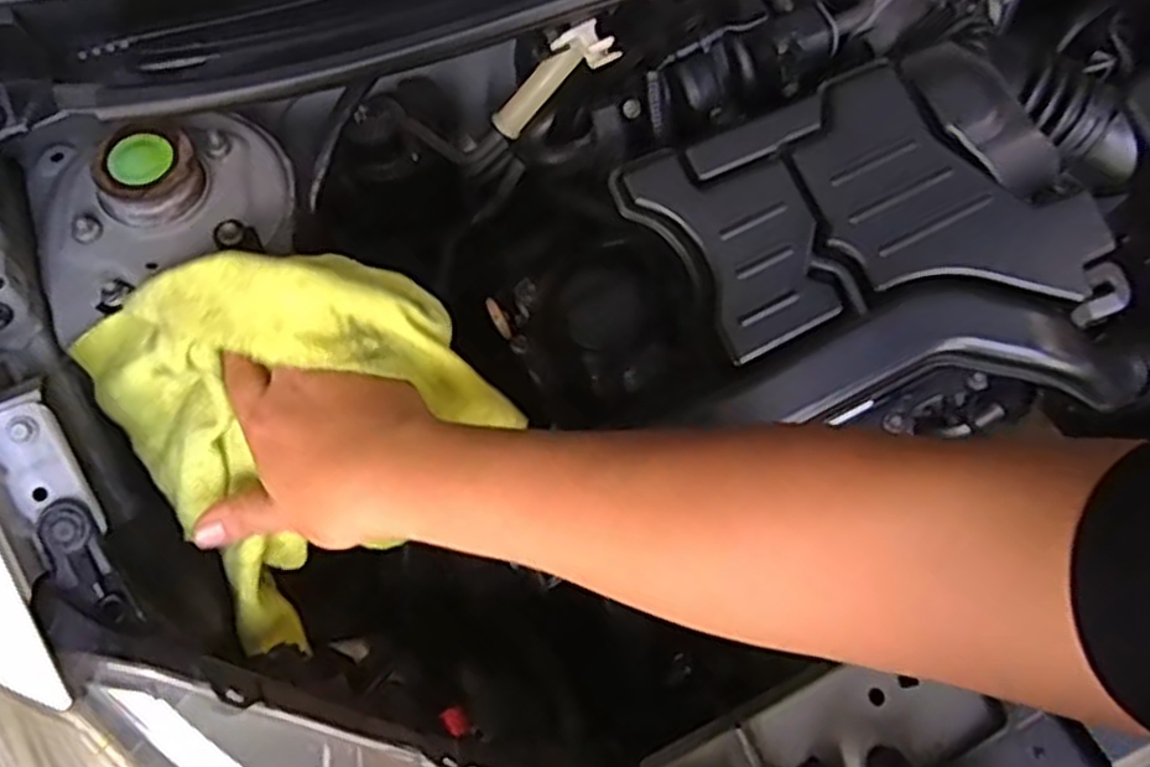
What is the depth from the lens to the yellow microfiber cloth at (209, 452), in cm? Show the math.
Edge pixels: (77, 338), (308, 651)
Real size across the view ≈ 22.7 cm
Apparent size = √((308 - 77)² + (651 - 338)²) = 389 px
Focal length ≈ 880 px
Distance from the camera = focal length × real size / apparent size = 880 × 22.7 / 389 = 51.4 cm
